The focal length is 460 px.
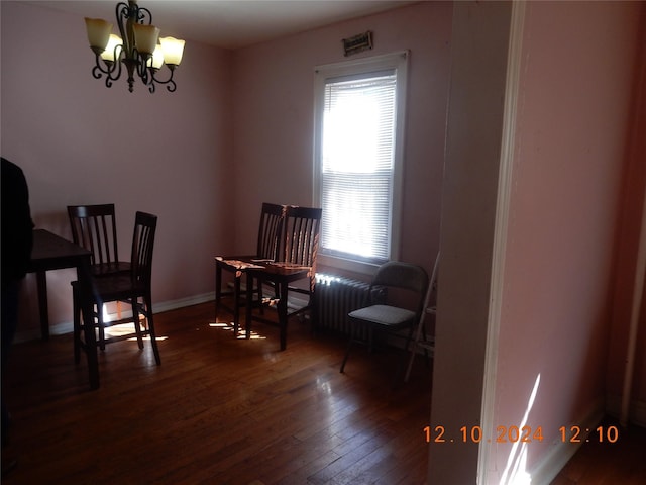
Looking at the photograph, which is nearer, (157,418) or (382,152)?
(157,418)

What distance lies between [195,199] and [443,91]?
2.53m

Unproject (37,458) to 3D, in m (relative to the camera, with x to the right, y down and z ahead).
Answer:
(-1.33, 1.00, 2.15)

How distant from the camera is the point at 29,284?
11.6ft

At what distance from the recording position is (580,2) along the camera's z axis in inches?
66.8

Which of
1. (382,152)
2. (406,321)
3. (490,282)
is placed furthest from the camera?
(382,152)

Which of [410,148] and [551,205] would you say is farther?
[410,148]

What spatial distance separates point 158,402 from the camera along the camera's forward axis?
2670mm

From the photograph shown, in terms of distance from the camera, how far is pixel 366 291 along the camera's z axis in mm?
3449

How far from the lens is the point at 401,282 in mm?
3199

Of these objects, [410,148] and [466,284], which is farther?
[410,148]

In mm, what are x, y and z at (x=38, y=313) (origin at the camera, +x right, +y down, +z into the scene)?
(-2215, 555, 3594)

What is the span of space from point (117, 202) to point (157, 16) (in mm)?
1518

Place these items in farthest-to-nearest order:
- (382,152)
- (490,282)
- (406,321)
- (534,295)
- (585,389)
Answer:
(382,152)
(406,321)
(585,389)
(534,295)
(490,282)

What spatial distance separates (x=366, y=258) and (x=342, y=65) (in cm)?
153

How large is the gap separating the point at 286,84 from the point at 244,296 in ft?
6.62

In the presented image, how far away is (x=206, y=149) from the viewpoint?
4.48 m

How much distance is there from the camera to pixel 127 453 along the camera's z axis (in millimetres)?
2199

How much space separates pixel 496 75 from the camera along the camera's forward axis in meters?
1.35

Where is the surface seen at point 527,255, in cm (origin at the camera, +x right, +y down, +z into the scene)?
(73, 4, 164)

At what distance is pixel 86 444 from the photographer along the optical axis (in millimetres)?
2264

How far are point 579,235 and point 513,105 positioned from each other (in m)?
0.94

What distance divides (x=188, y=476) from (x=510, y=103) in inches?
77.4
